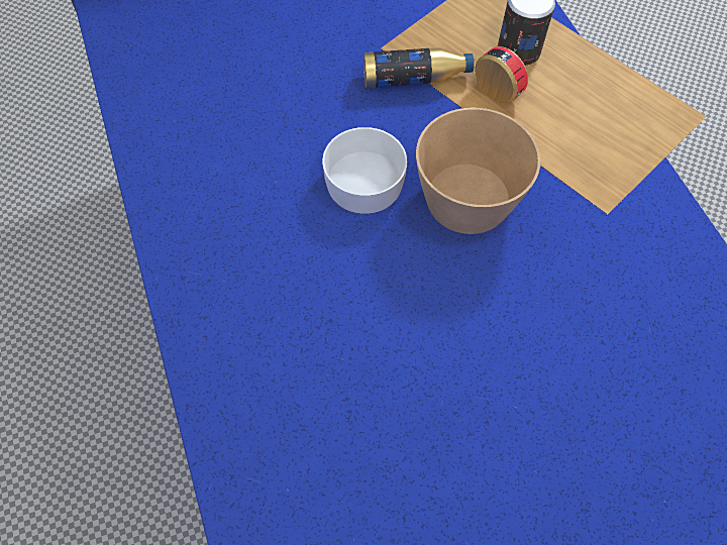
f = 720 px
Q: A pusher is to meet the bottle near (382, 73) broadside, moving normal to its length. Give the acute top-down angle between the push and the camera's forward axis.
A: about 6 degrees
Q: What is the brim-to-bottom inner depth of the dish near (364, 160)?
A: about 2.0 inches
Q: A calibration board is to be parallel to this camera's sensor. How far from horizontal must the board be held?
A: about 29 degrees
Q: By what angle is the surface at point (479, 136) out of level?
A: about 77 degrees
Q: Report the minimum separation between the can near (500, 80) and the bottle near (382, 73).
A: about 0.2 inches
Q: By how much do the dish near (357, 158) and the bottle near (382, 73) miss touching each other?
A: about 4.4 inches
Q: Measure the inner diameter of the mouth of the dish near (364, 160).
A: about 4.7 inches
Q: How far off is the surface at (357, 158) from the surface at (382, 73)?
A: about 5.9 inches
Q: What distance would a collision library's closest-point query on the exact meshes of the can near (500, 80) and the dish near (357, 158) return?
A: about 7.9 inches
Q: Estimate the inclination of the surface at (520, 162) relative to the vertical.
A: about 13 degrees
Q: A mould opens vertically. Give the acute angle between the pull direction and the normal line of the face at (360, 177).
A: about 0 degrees
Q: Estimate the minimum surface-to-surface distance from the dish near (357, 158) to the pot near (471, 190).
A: about 0.8 inches
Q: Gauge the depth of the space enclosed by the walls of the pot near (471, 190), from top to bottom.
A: about 3.9 inches
